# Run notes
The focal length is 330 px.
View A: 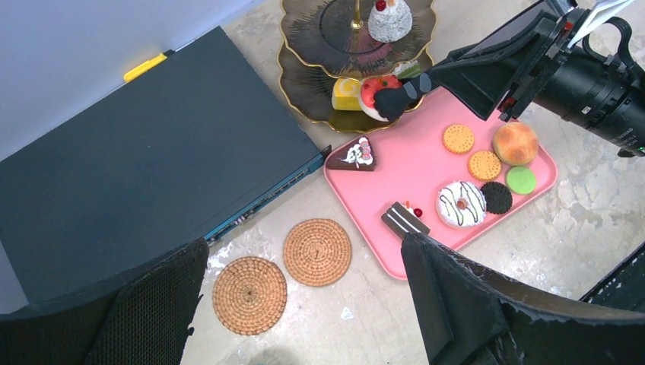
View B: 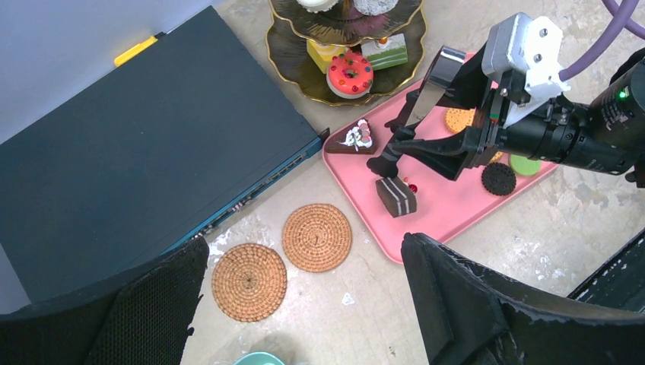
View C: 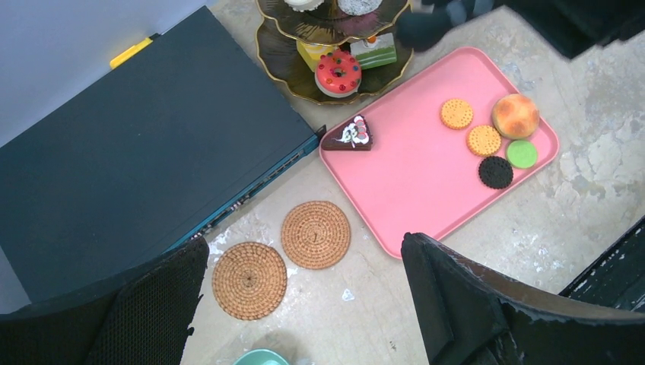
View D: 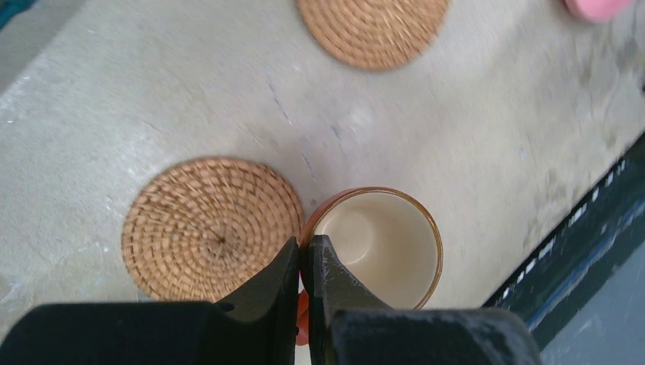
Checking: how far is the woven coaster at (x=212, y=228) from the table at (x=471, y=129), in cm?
Approx. 19.2 cm
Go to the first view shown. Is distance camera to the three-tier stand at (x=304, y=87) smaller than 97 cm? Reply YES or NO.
YES
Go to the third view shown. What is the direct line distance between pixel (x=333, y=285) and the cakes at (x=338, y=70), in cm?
Approx. 30.6 cm
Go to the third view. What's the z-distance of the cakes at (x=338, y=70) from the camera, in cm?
Approx. 46.8 cm
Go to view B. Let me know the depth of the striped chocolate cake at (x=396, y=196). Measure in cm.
Approx. 42.3 cm
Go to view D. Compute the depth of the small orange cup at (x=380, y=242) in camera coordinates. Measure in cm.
Approx. 16.4 cm
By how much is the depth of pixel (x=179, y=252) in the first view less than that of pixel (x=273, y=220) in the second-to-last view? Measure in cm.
36.4 cm
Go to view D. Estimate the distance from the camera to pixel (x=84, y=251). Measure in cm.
Approx. 17.9 cm
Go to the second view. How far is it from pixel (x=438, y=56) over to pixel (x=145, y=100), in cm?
Approx. 42.0 cm
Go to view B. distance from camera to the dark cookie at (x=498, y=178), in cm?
Approx. 46.8 cm
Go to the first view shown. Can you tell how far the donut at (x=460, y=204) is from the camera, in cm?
Approx. 46.3 cm
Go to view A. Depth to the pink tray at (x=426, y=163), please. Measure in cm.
Approx. 50.4 cm
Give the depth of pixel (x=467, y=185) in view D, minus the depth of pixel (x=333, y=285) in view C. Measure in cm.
-20.4 cm
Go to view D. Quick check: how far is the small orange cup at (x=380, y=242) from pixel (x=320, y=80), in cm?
Approx. 10.0 cm
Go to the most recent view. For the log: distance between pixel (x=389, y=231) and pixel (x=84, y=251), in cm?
Approx. 16.7 cm
